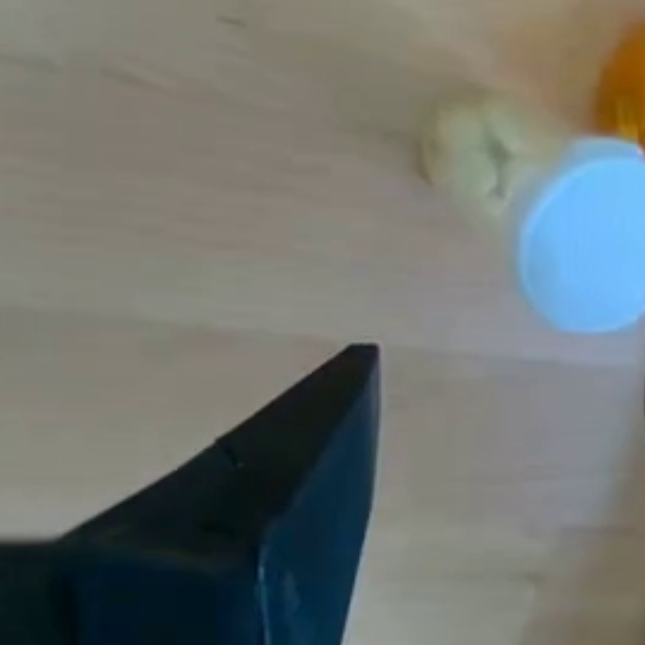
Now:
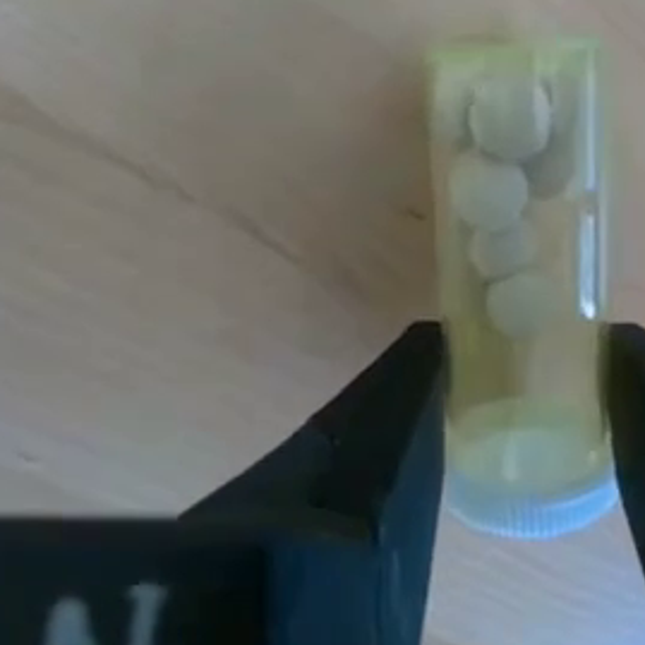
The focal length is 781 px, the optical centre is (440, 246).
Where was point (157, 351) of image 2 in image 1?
[90, 184]
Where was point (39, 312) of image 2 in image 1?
out of view
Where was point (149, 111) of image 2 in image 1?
[4, 11]
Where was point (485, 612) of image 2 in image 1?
[427, 312]
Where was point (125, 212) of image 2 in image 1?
[22, 90]
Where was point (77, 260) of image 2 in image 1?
[5, 136]
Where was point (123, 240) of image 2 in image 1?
[30, 111]
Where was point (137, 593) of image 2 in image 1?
on the gripper
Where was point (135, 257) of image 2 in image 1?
[44, 121]
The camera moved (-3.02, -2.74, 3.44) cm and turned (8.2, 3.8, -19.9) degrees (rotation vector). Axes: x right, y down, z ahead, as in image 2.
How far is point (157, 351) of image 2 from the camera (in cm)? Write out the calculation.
In image 1: (90, 184)
Lens distortion: small
With the camera's turn undone = (90, 184) rotated by (-8.2, -3.8, 19.9) degrees = (56, 167)
Disparity in y = 167 - 351 = -184 px
Pixels from centre = 167 - 246 = -79 px
Depth = (focal length * move down - pixels from centre * move ahead) / disparity = (781 * (-2.74) - (-79) * 3.44) / (-184) = (-2139.94 - (-271.76)) / (-184) = -1868.18 / (-184) = 10.2 cm
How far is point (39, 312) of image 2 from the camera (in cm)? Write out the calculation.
In image 1: out of view, so can't triangulate
Estimated depth ≈ 9.6 cm
